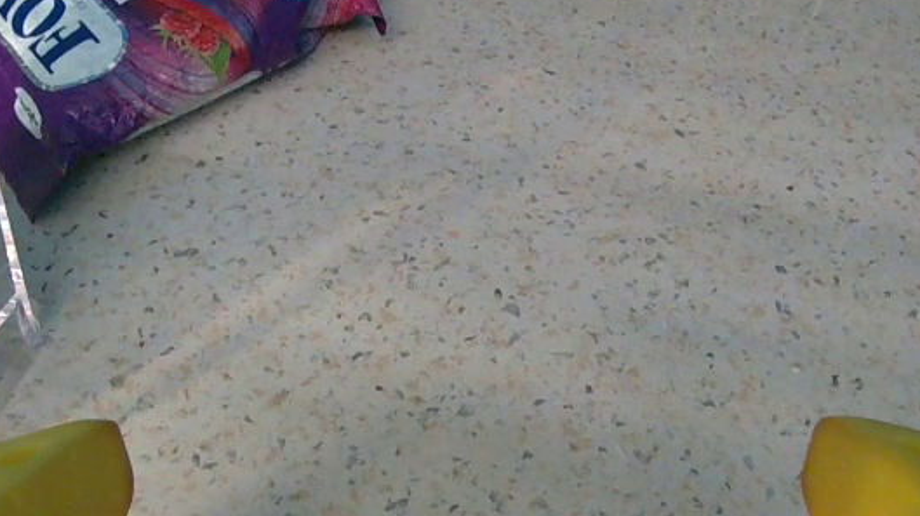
<question>With a tolerance of 0.05m, is the gripper pointed at the purple packet? Answer yes or no.</question>
<answer>No.</answer>
<question>In this picture, how far from the camera is the purple packet, in m? Digits only.</question>
<answer>0.229</answer>
